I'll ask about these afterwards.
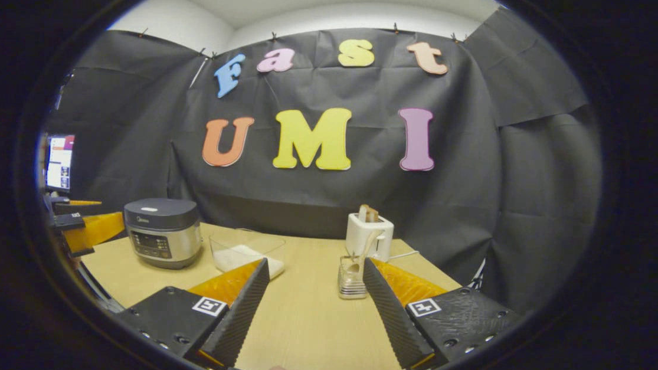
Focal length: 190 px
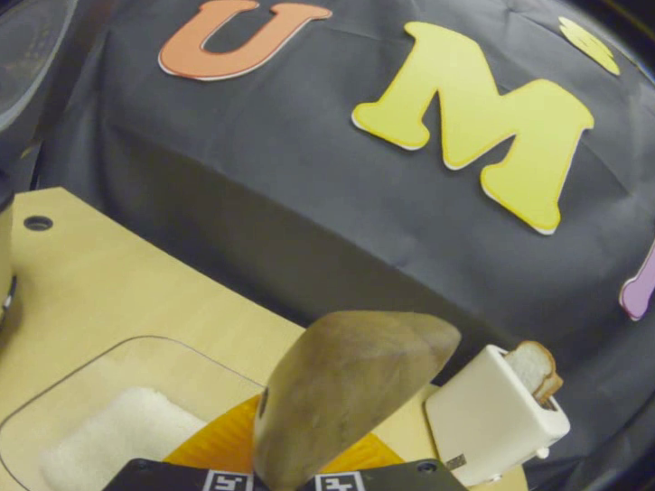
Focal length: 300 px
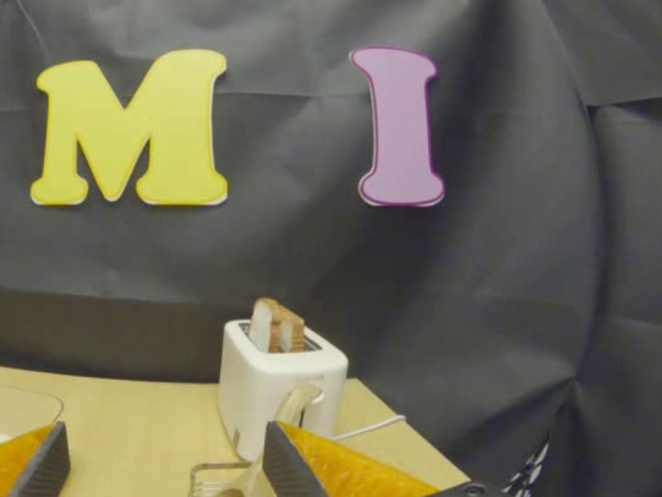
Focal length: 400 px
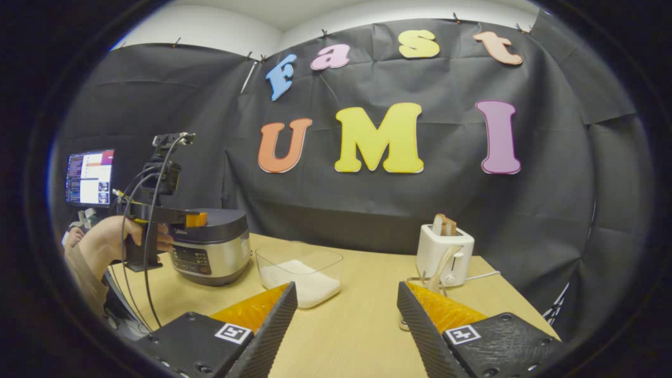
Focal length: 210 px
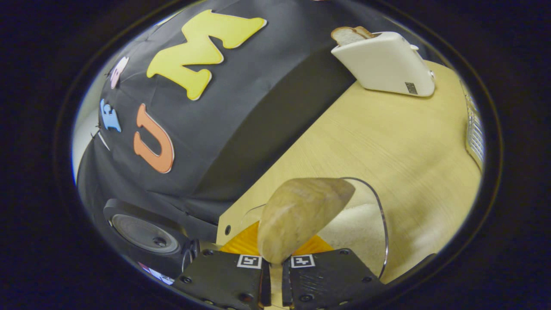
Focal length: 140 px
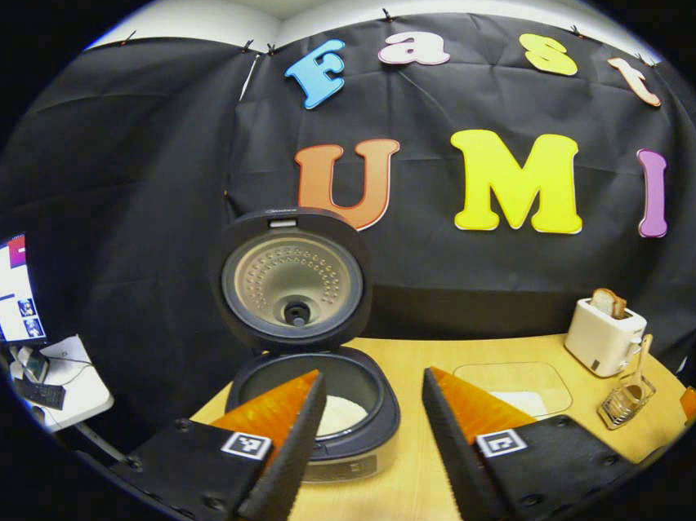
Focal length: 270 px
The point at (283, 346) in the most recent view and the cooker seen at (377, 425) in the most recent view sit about 196 mm from each other.
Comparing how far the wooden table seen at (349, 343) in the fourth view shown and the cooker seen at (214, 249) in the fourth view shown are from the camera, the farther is the cooker.
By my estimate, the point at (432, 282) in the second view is 425 mm from the camera.
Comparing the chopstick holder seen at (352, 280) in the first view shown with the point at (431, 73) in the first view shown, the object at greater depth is the point at (431, 73) in the first view shown.
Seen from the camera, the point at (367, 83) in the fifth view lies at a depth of 249 mm.
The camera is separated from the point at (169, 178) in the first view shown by 893 mm.
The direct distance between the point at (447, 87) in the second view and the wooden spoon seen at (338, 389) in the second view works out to 486 mm.
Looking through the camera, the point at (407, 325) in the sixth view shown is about 692 mm away.
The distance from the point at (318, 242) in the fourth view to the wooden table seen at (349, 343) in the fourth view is 647 mm.
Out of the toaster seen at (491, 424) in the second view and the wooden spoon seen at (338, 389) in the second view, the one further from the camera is the toaster.
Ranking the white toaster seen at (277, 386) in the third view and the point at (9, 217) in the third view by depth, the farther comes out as the point at (9, 217) in the third view.
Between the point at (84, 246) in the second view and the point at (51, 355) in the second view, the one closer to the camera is the point at (51, 355) in the second view.
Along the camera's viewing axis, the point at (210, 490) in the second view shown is 48 mm out.
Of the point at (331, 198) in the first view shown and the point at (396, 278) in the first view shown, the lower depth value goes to the point at (396, 278) in the first view shown.
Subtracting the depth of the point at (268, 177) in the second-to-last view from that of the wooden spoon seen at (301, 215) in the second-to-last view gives -452 mm.
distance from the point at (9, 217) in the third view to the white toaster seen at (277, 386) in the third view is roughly 565 mm
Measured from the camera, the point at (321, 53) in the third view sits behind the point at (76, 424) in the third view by 212 mm.
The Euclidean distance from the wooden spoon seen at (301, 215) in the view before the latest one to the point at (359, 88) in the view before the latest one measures 506 mm.
